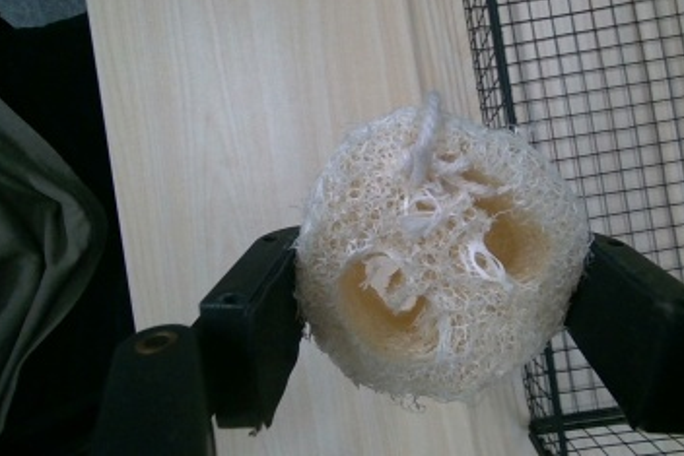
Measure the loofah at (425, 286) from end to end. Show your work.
Real size ≈ 5.0 cm
Edges: (386, 390), (486, 129)
Apparent size = √((486 − 386)² + (390 − 129)²) = 280 px
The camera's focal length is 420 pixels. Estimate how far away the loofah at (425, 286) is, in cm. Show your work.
Depth = focal length × real size ÷ apparent size = 420 × 5.0 ÷ 280 = 7.5 cm
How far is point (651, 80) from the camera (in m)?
0.264
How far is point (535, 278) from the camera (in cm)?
7.2
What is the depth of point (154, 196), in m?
0.276
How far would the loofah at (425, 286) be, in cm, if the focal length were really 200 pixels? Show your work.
Depth = focal length × real size ÷ apparent size = 200 × 5.0 ÷ 280 = 3.6 cm
